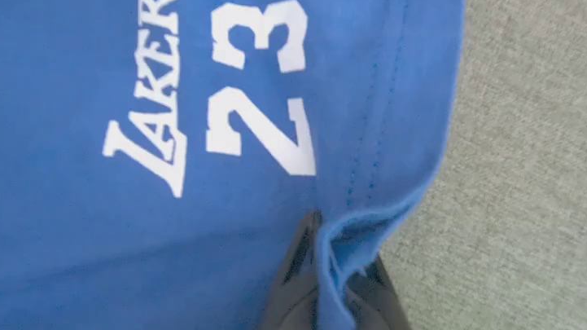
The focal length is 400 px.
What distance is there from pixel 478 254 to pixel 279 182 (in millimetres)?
55

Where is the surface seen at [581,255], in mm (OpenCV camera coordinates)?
(76, 24, 101)

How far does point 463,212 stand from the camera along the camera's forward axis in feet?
0.339

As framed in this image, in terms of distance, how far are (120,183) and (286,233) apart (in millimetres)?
45

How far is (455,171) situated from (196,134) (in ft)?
0.225

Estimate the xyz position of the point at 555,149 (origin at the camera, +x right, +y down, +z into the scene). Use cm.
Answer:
(7.1, -0.4, 10.5)

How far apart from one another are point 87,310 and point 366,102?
0.089m

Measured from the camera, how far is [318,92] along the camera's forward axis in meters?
0.104

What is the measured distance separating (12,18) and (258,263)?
93mm

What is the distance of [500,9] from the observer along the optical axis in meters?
0.112

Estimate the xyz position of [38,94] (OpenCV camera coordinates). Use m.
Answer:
(-0.067, -0.018, 0.109)

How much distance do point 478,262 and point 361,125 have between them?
47 millimetres

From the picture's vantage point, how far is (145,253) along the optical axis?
0.104 meters

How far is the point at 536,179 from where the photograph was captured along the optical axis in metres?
0.104

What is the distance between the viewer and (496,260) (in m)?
0.101

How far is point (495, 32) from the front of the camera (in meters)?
0.111

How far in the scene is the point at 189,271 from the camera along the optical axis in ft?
0.338

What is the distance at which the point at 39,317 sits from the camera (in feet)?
0.341
